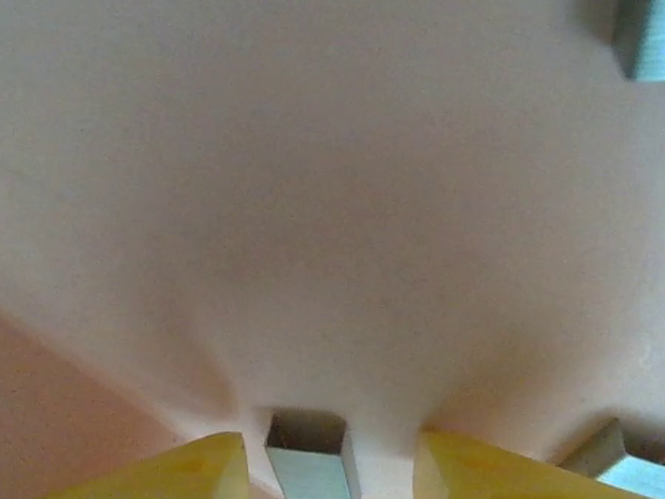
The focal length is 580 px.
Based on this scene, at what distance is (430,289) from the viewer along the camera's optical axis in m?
0.069

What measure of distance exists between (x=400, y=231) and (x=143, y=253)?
32mm

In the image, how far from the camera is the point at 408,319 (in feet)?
0.241

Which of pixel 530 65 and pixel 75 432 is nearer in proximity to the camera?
pixel 530 65

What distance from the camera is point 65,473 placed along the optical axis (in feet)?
0.285

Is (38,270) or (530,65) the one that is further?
(38,270)

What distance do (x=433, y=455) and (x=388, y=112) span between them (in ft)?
0.167

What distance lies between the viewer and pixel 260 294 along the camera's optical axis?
2.92 inches

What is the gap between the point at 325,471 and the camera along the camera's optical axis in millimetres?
95

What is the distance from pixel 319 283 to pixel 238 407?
35 mm

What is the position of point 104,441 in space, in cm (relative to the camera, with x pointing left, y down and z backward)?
(3.7, 3.1, -9.3)

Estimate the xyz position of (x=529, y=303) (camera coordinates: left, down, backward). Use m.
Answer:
(-0.023, 0.006, -0.068)

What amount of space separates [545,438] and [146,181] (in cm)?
6.8

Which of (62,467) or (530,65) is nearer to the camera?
(530,65)

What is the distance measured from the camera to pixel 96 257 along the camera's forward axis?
0.074 m

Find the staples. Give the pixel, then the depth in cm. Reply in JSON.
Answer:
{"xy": [313, 470], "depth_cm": 9.5}

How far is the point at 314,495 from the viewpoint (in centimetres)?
10.3

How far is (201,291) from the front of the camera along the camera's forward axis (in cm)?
7.5
